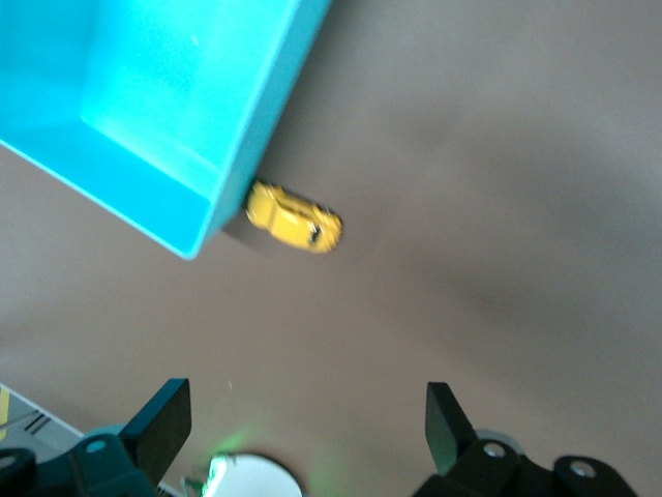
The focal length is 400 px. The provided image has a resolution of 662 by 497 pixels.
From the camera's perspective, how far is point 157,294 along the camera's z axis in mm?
559

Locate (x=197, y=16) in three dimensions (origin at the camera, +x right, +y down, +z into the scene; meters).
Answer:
(-0.136, -0.235, 0.395)

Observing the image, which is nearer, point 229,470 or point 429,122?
point 429,122

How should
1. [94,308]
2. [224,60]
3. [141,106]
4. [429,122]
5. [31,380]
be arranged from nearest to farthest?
[429,122], [224,60], [141,106], [94,308], [31,380]

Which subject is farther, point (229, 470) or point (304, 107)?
point (229, 470)

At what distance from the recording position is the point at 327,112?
0.401 metres

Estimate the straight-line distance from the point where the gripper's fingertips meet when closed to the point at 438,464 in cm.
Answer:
5.5

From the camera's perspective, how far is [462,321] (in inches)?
18.04

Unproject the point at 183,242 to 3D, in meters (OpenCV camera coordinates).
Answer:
(-0.151, -0.010, 0.402)

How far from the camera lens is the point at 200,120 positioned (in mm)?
440

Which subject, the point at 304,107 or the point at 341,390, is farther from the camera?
the point at 341,390

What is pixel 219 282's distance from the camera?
1.719ft

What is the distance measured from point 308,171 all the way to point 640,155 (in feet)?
1.010

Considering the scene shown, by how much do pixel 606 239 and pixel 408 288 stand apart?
20.1 cm

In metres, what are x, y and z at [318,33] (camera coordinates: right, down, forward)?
(-0.015, -0.205, 0.373)

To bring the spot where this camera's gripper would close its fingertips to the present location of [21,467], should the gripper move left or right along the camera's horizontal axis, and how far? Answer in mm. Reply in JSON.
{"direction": "left", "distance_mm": 66}

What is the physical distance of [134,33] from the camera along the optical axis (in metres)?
0.417

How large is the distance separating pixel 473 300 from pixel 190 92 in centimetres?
38.2

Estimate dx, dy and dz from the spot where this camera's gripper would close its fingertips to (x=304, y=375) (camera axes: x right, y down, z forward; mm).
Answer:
(-31, 106, 388)

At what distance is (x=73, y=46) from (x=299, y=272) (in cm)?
34.3

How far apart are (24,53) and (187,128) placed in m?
0.157

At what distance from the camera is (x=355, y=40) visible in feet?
1.205

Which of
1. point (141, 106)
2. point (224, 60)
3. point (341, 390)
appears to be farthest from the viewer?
point (341, 390)

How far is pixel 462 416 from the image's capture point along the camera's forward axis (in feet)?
0.405

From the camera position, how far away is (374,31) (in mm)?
360

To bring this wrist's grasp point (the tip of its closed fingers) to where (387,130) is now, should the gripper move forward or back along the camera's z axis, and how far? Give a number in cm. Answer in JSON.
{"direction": "forward", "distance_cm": 22.9}

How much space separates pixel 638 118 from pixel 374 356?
1.196ft
